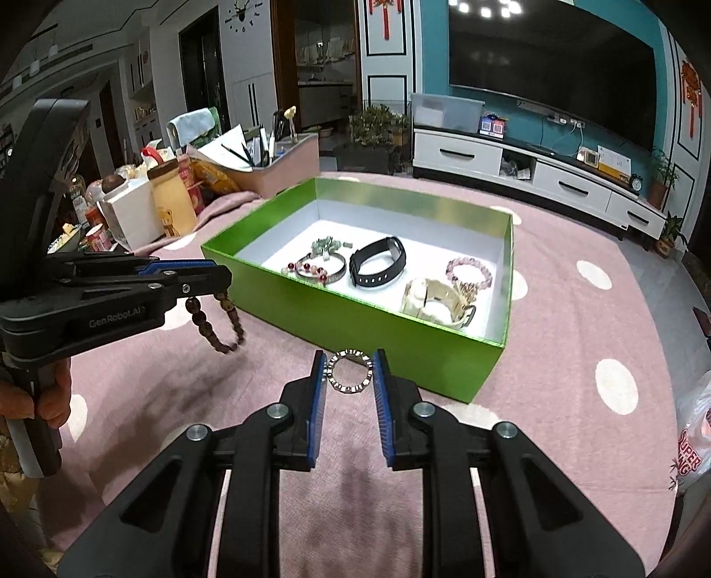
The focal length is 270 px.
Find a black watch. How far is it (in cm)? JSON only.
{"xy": [391, 245], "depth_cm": 31.4}
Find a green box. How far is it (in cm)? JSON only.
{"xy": [448, 362], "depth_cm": 16.6}
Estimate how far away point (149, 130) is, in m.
2.56
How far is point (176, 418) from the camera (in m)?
0.18
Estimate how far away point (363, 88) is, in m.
1.77
